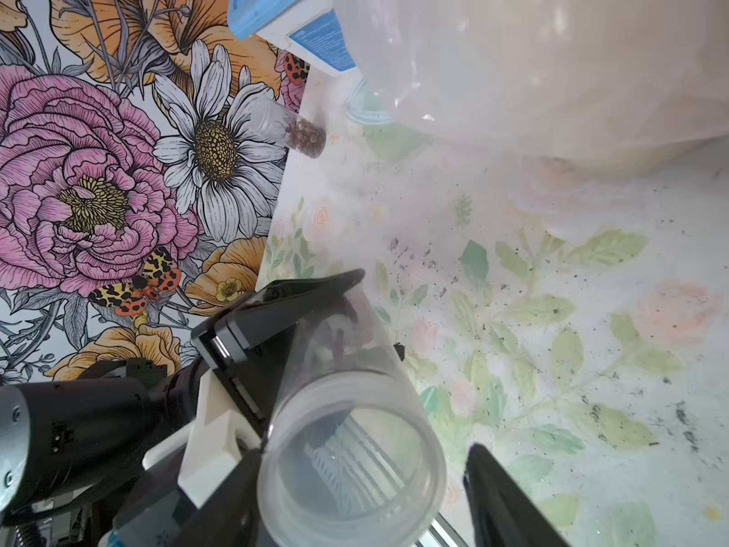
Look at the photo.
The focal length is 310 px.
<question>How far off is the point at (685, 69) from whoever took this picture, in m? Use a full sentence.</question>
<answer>Measured from the camera, the point at (685, 69) is 0.101 m away.</answer>
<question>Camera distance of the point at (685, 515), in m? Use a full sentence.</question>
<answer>From where the picture was taken, the point at (685, 515) is about 0.213 m away.</answer>
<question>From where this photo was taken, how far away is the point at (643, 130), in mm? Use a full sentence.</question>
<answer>The z-distance from the camera to the point at (643, 130) is 125 mm.</answer>
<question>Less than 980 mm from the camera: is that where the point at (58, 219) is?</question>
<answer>yes</answer>
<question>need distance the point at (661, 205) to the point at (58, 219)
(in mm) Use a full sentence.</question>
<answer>The straight-line distance between the point at (661, 205) and the point at (58, 219) is 767 mm.</answer>
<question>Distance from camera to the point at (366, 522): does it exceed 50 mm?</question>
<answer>yes</answer>
